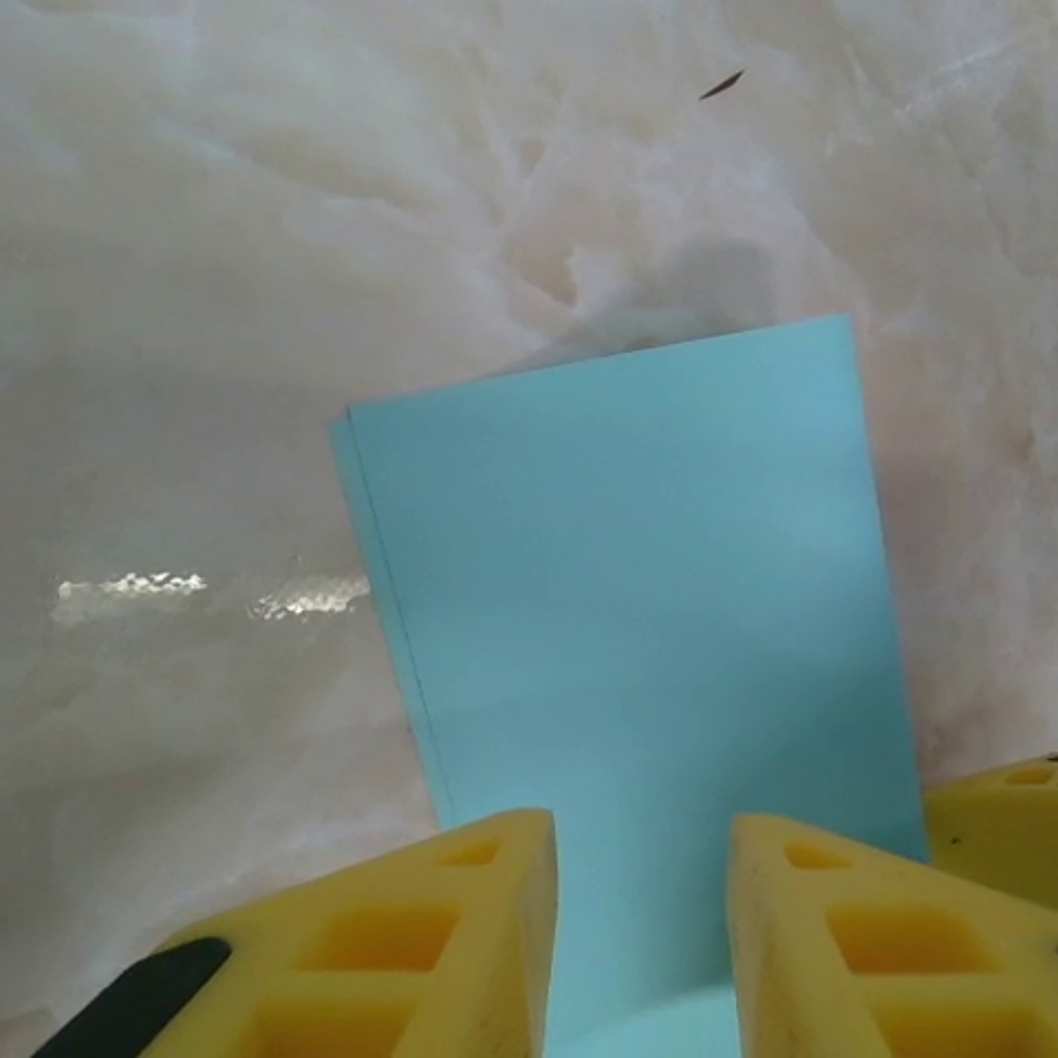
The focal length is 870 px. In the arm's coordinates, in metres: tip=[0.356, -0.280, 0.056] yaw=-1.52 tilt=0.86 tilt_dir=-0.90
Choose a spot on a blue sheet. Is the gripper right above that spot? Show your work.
Blue sheet: pixel (624, 549)
Spot straight below the gripper: (451, 777)
Gap right in the picture: about 0.027 m
Gap up in the picture: about 0.032 m
Picture right, in the arm's axes = (cos(yaw), sin(yaw)) = (cos(-1.52), sin(-1.52)) = (0.051, -0.999)
Picture up, in the arm's axes = (-sin(yaw), cos(yaw)) = (0.999, 0.051)
Move = gap right * picture right + gap up * picture up = 0.027 * (0.051, -0.999) + 0.032 * (0.999, 0.051) = (0.033, -0.025) m
Goal = tip + move = (0.356, -0.280) + (0.033, -0.025) = (0.389, -0.305) m
Length of the move = sqrt(0.033^2 + (-0.025)^2) = 0.041 m
Lined up (within 0.02 m)? 0.041 >= 0.02, so no
